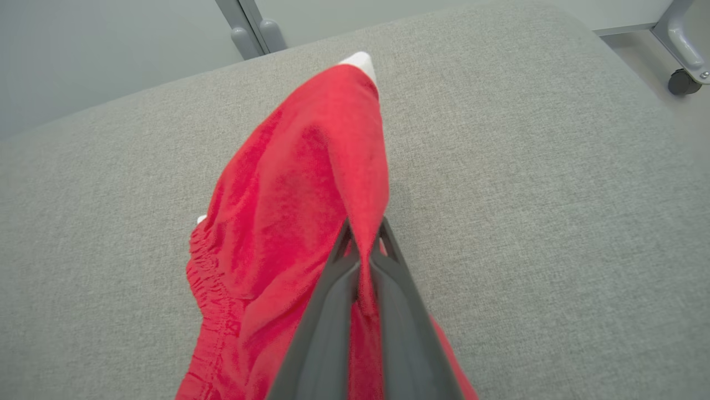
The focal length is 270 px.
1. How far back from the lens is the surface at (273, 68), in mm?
304 mm from the camera.
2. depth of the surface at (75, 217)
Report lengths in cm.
Close to 23.6 cm.
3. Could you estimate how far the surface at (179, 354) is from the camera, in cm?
Depth: 17.8 cm.
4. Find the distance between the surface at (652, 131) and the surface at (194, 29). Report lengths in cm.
Around 76.3 cm, point to point.
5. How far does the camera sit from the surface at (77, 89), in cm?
65.0 cm or so.
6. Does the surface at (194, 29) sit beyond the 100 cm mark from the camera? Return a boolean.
False
